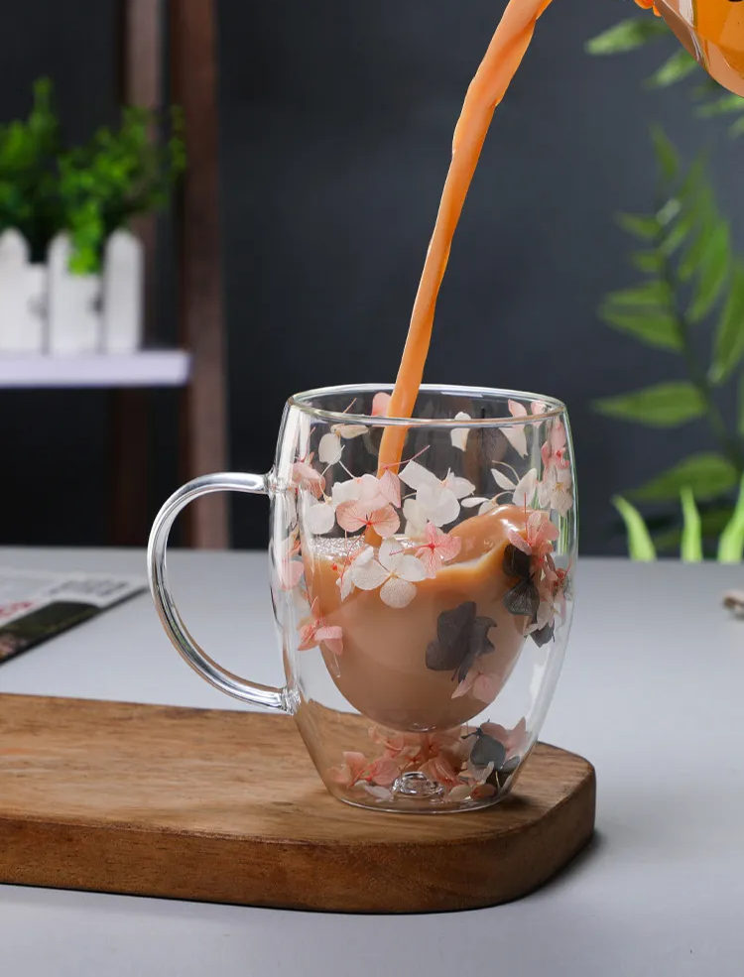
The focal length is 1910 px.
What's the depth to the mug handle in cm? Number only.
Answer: 54.4
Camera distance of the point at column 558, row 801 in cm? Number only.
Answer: 53.1
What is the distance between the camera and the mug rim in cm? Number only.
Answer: 50.6
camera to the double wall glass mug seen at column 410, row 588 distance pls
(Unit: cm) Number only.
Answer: 50.9
